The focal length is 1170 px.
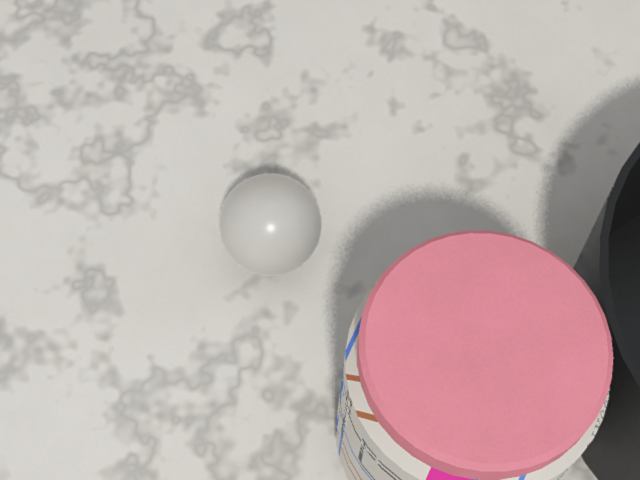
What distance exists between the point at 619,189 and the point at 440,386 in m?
0.106

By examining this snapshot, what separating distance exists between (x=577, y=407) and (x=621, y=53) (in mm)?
243

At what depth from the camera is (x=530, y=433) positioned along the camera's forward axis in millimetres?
361

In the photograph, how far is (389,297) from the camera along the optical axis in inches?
14.92

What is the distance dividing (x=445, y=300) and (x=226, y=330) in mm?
139

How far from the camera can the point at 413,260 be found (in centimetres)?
38.5

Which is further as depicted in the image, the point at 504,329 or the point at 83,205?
the point at 83,205

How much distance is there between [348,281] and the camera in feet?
1.645

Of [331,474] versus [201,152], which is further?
[201,152]

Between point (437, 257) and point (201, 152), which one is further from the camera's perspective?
point (201, 152)

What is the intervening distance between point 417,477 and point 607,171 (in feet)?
0.689

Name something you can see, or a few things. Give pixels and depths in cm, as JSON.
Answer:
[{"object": "jar", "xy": [473, 365], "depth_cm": 37.0}]

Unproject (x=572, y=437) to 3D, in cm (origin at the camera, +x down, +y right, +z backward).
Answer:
(6.1, 7.8, -36.2)

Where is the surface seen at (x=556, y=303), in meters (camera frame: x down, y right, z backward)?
(0.021, 0.077, -0.379)

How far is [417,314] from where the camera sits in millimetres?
377

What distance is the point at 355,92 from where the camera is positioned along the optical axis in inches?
21.29

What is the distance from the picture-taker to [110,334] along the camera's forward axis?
0.489m

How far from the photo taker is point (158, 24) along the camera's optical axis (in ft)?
1.817
